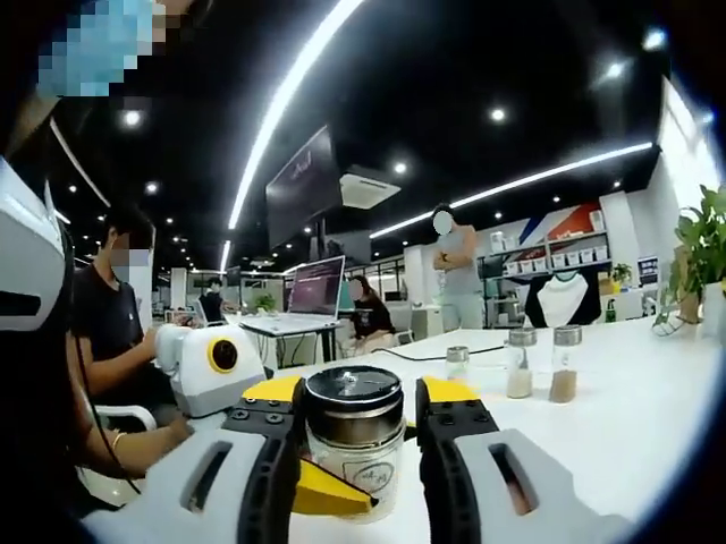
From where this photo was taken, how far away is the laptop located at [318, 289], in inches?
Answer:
About 37.4in.
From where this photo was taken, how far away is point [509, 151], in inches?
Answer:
About 108.3in.
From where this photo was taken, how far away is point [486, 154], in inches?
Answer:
About 114.4in.
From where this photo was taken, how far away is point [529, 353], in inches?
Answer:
About 12.3in.
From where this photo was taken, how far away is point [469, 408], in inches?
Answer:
About 2.9in.
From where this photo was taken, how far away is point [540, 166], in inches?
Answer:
About 116.3in.
